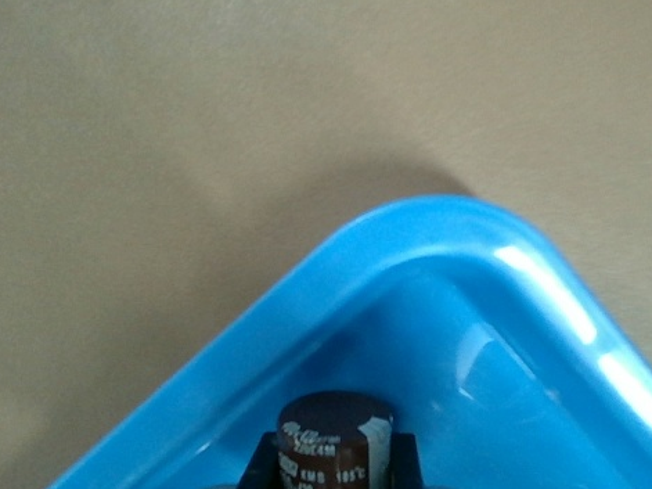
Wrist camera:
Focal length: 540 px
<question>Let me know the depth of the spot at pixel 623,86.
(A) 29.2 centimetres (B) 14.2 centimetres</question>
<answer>(B)</answer>
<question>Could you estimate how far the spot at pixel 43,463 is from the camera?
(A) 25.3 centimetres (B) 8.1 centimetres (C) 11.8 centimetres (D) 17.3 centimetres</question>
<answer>(D)</answer>
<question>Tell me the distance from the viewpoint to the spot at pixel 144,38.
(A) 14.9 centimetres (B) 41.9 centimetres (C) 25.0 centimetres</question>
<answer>(A)</answer>
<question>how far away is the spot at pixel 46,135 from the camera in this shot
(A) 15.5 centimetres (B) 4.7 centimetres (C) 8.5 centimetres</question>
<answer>(A)</answer>
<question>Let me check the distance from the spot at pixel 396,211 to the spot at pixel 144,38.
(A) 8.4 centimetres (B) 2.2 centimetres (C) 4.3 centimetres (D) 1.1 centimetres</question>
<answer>(A)</answer>
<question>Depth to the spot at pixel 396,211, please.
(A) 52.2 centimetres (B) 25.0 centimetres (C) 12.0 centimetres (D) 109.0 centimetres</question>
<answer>(C)</answer>
